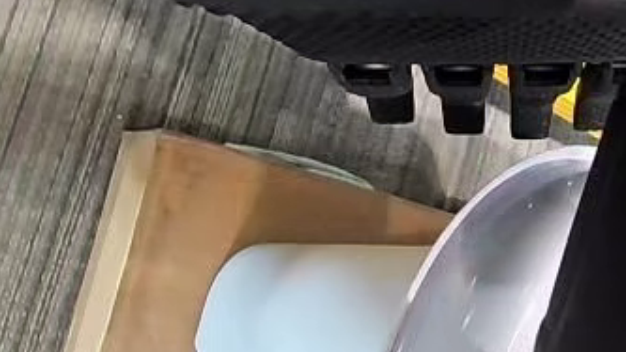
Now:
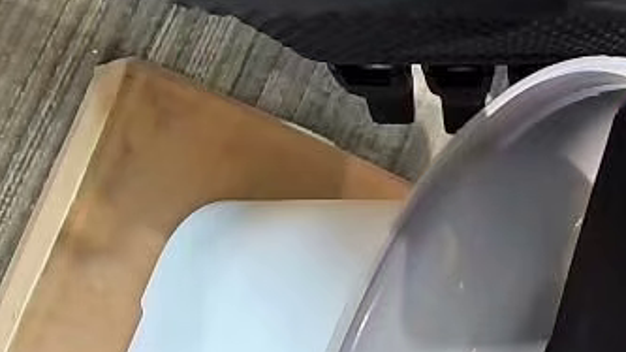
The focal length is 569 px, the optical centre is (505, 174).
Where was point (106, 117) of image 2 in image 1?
[144, 186]
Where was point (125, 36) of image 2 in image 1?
[144, 99]
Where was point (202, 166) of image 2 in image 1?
[232, 216]
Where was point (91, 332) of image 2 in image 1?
out of view
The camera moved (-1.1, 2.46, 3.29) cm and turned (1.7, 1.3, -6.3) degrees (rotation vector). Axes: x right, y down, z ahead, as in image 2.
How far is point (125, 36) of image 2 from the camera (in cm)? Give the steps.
Same point in image 1: (144, 99)
Lens distortion: small
With the camera's turn undone = (144, 99) rotated by (-1.7, -1.3, 6.3) degrees = (137, 75)
Shift in y = 75 - 36 = 39 px
Pixels from centre = 75 - 174 = -99 px
Depth = (focal length · move down - pixels from centre · move ahead) / shift = (569 · 2.46 - (-99) · 3.29) / 39 = (1399.74 - (-325.71)) / 39 = 1725.45 / 39 = 44.2 cm
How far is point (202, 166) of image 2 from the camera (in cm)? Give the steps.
Same point in image 1: (232, 216)
Lens distortion: small
With the camera's turn undone = (232, 216) rotated by (-1.7, -1.3, 6.3) degrees = (211, 202)
Shift in y = 202 - 166 = 36 px
Pixels from centre = 202 - 174 = 28 px
Depth = (focal length · move down - pixels from centre · move ahead) / shift = (569 · 2.46 - 28 · 3.29) / 36 = (1399.74 - 92.12) / 36 = 1307.62 / 36 = 36.3 cm
